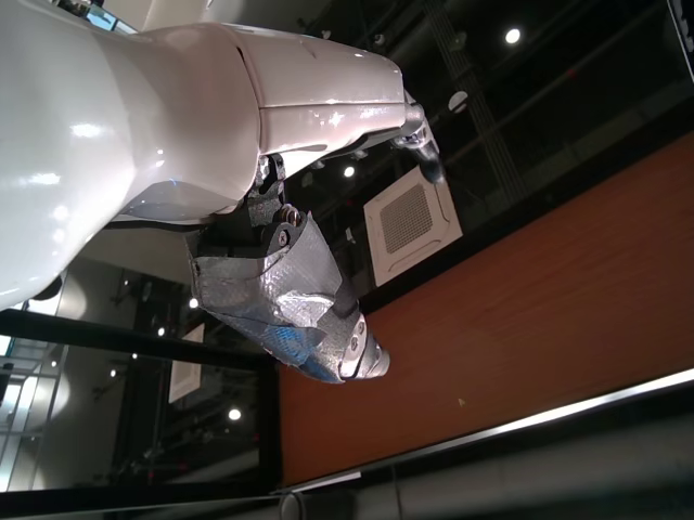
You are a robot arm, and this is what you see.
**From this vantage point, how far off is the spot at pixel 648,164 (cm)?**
Somewhere near 55.3 centimeters.

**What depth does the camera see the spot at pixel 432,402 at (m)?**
Roughly 0.688 meters from the viewpoint.

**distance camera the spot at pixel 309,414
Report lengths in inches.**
The spot at pixel 309,414 sits about 34.7 inches away.

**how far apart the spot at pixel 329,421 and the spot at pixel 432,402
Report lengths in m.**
approx 0.243 meters

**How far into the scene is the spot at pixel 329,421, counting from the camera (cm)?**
About 83.4 centimeters from the camera.

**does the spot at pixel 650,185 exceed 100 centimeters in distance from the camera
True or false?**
false

